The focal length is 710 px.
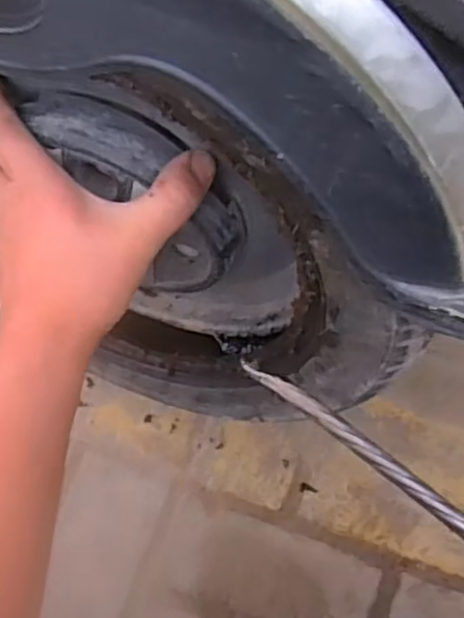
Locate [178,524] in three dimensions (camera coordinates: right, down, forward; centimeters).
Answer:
(-4.7, 19.1, 61.1)

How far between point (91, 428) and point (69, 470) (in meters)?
0.044

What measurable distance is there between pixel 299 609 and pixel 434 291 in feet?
1.270

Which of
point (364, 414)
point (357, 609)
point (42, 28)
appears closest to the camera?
point (42, 28)

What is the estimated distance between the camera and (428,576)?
2.000 feet

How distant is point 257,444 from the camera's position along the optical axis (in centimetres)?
63.9

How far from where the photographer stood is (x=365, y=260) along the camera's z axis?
1.003ft

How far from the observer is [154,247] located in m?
0.338

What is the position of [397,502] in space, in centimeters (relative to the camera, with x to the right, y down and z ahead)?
(14.3, 17.1, 62.9)

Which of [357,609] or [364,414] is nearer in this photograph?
[357,609]

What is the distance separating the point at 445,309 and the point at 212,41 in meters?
0.146

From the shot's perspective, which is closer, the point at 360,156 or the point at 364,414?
the point at 360,156

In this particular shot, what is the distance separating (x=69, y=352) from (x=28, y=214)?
72mm

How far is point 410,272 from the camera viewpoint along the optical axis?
1.007ft

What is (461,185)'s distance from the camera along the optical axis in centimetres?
27.4

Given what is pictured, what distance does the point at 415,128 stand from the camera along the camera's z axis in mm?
255

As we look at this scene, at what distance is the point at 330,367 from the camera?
0.401 m

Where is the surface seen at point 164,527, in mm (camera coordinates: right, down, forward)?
(-60, 195, 609)

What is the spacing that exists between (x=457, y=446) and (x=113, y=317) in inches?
16.60

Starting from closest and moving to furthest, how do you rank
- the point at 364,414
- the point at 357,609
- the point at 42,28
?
1. the point at 42,28
2. the point at 357,609
3. the point at 364,414

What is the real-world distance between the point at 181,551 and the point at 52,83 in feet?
1.326

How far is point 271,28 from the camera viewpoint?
237mm
